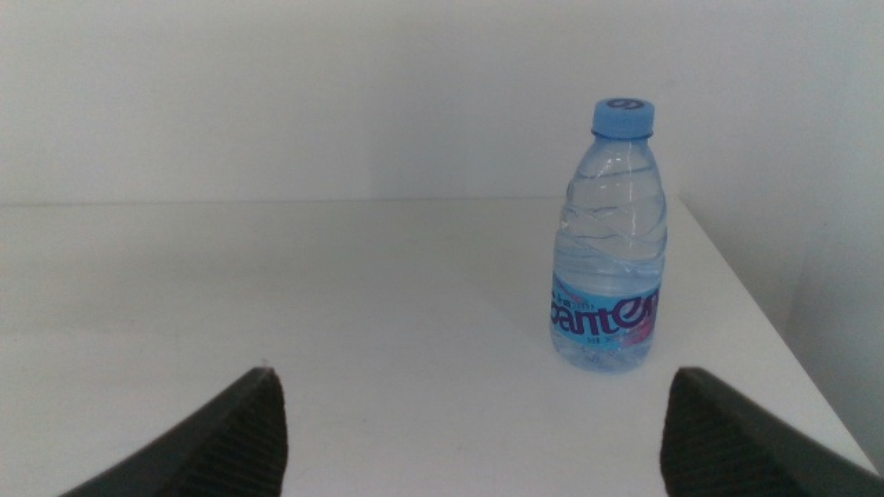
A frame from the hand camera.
Operator: Compare the blue cap at x=625, y=115 and the bottle. Which is longer in real life?
Robot: The bottle
Operator: Tell me whether the bottle needs to go down or up in the image to reach the blue cap at x=625, y=115.
Robot: Up
